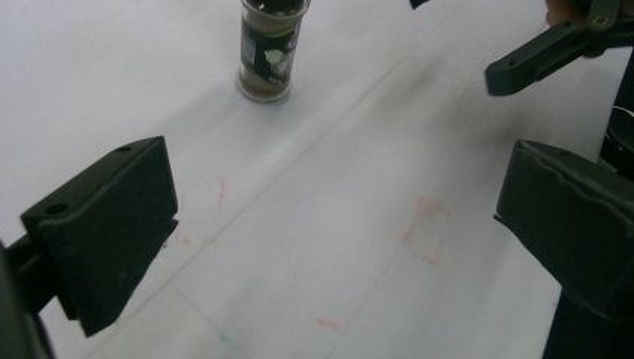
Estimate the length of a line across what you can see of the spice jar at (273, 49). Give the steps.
True size ~ 3.4 cm
Endpoints: (241, 48), (293, 51)
Apparent size = sqrt((293 - 241)**2 + (51 - 48)**2) = 52 px
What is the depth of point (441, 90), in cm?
29.9
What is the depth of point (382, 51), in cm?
30.8
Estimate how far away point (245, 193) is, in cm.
20.9
